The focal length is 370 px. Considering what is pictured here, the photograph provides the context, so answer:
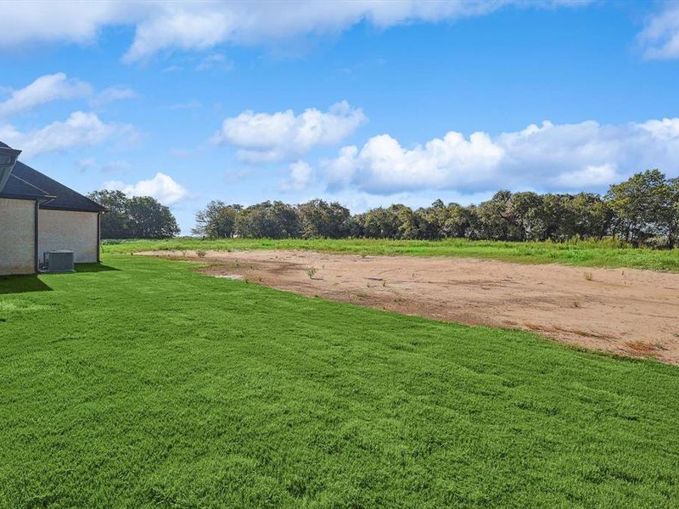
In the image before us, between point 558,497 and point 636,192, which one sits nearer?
point 558,497

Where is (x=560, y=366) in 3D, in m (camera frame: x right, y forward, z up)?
(2.99, 5.14, -1.53)

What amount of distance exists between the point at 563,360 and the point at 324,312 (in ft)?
14.2

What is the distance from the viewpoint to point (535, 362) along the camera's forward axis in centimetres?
526

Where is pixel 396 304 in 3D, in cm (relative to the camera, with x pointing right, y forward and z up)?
(149, 980, -131)

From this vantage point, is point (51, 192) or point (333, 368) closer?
point (333, 368)

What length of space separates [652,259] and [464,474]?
2259 cm

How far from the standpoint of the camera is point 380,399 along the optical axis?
12.7ft

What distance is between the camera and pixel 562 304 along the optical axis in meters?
10.7

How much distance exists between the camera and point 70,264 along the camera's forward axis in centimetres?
1396

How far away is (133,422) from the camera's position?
10.3ft

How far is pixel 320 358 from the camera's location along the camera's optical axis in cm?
497

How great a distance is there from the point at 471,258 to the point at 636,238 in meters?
35.5

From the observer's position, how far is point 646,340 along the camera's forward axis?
7.05m

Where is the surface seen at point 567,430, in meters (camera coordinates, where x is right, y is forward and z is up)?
(2.07, 3.45, -1.61)

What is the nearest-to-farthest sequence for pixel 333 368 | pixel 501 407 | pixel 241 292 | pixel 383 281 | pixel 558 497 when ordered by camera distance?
pixel 558 497, pixel 501 407, pixel 333 368, pixel 241 292, pixel 383 281

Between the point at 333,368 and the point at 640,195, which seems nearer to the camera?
the point at 333,368

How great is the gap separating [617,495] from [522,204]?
2314 inches

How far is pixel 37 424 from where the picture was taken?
3.02 m

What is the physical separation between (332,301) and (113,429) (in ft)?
22.1

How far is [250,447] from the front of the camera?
9.47 feet

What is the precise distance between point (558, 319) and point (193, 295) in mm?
8710

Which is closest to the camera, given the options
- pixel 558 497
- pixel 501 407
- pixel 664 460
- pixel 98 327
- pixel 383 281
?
pixel 558 497
